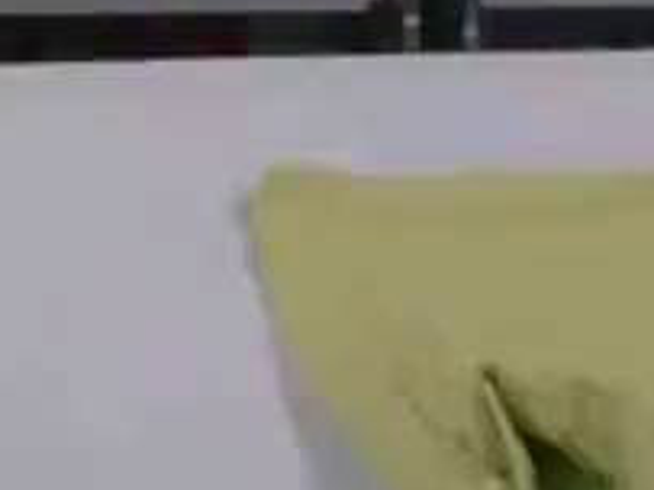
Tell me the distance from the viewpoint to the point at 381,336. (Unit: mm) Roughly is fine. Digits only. 342
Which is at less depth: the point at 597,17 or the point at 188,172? point at 188,172
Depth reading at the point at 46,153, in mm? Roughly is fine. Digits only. 498
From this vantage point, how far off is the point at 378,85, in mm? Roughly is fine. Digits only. 589
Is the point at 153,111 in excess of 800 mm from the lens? No
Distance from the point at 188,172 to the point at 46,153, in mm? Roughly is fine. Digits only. 68
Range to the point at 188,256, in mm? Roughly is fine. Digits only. 408
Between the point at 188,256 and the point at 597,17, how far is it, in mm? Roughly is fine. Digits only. 1076
